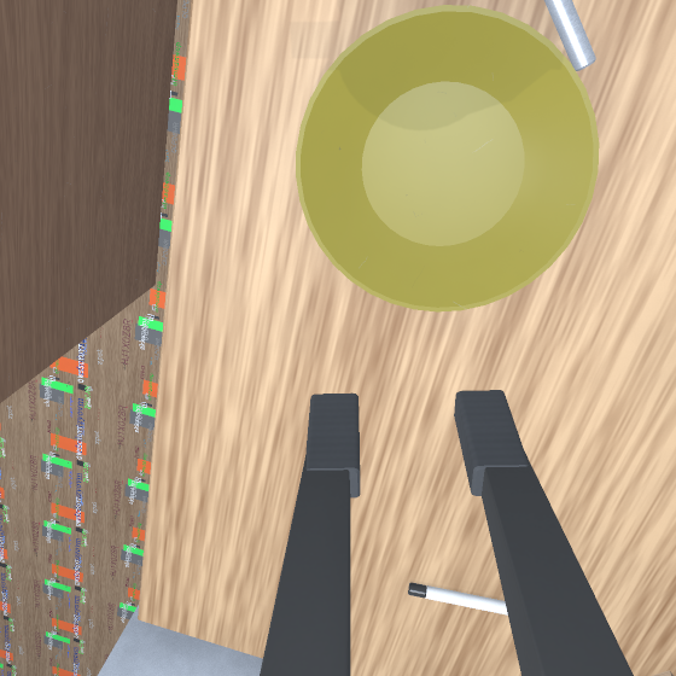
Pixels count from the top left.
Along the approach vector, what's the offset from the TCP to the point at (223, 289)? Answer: 0.278 m forward.
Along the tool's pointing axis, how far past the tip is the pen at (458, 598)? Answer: Close to 0.204 m.
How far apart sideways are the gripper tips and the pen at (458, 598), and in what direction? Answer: Something like 0.082 m to the right.
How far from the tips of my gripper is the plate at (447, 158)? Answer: 0.268 m, roughly.
